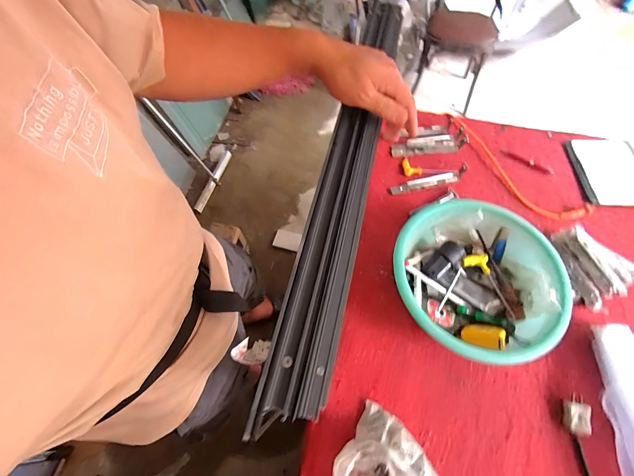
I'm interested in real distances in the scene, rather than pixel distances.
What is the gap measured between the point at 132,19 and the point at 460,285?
664mm

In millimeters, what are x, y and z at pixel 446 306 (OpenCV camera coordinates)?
(276, 144, 636)

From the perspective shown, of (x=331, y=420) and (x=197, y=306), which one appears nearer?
(x=197, y=306)

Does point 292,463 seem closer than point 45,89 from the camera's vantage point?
No

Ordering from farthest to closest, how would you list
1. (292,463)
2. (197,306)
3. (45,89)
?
(292,463), (197,306), (45,89)

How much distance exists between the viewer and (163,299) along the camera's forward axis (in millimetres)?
328

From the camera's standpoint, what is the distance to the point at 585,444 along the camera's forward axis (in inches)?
20.46

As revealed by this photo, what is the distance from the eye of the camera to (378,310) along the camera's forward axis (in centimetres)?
64.4

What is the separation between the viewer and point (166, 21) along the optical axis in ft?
1.18

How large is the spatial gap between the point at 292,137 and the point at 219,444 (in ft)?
5.89

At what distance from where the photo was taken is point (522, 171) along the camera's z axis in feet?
2.66

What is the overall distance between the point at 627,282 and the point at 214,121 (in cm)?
223.8

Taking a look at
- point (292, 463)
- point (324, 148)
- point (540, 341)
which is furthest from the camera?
point (324, 148)

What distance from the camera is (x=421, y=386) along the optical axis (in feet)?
1.84

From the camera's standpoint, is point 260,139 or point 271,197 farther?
point 260,139

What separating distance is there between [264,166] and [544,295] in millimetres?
1689

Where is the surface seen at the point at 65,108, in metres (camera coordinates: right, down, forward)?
(-0.189, -0.097, 0.226)

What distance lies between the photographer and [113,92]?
0.929 feet

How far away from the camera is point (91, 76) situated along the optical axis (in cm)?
26.1

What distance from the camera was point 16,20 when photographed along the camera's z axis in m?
0.20

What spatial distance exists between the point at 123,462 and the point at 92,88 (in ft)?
5.10

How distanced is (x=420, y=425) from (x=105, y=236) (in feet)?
1.89

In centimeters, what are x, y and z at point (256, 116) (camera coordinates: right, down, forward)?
(-42.8, -86.9, 213.6)
